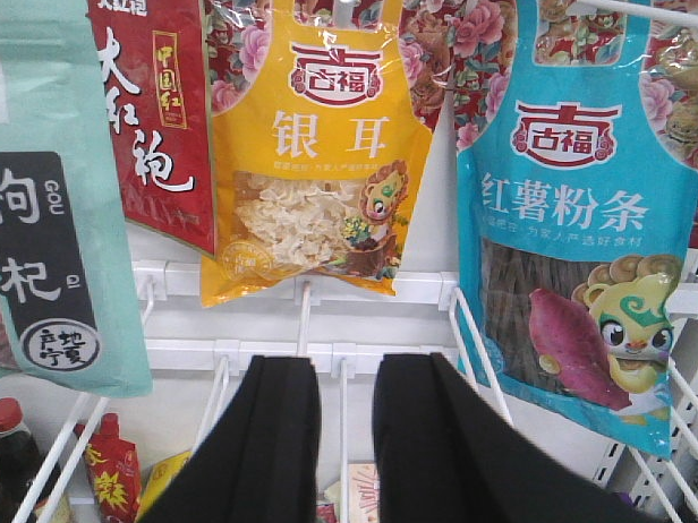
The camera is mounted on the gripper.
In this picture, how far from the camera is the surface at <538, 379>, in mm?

Its depth is about 500 mm.

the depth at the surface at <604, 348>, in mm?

The depth is 452 mm.

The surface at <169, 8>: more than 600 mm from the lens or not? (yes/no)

No.

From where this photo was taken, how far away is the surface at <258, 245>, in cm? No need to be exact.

It's 45 cm away.

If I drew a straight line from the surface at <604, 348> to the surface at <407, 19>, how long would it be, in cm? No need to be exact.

The distance is about 30 cm.

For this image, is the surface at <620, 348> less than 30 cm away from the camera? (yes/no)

No.

